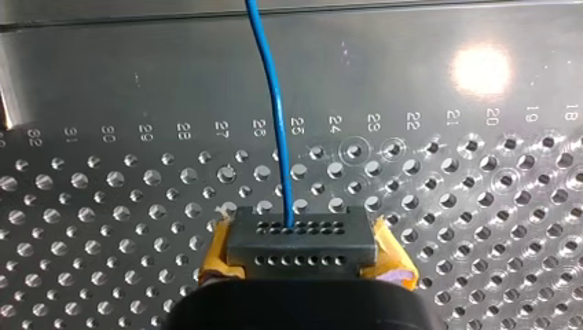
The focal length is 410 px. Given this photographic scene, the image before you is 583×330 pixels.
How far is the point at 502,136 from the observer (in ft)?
0.71

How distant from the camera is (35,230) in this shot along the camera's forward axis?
0.782 feet

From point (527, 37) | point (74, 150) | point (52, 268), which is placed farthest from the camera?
point (52, 268)

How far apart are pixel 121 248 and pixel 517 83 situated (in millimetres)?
231

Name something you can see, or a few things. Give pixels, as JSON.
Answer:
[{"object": "dark perforated block", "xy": [300, 233]}, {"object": "blue cable", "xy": [271, 83]}]

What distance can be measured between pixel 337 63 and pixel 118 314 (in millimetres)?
195

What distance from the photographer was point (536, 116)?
0.699ft

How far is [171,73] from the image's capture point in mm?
211

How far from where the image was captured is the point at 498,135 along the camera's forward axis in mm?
216

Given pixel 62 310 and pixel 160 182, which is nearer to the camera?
pixel 160 182

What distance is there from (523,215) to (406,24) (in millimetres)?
122

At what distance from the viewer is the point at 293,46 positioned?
206 millimetres

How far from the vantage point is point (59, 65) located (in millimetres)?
211

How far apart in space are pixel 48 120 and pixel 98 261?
84 mm

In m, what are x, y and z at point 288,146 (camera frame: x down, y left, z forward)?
(-0.016, 0.003, 0.220)

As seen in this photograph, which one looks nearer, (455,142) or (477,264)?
(455,142)

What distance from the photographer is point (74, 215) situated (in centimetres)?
23.4

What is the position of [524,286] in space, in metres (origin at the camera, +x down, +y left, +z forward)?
(0.064, -0.134, 0.241)
